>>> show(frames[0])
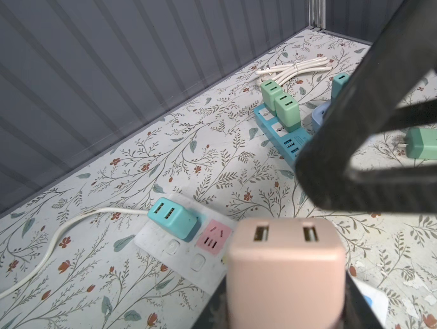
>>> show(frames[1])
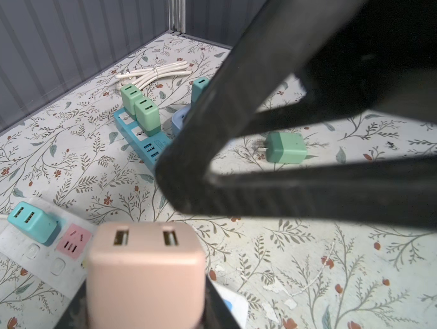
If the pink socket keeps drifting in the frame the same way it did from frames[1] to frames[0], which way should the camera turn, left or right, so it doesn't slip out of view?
Right

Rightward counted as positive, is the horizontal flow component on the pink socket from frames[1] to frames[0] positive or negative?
Positive

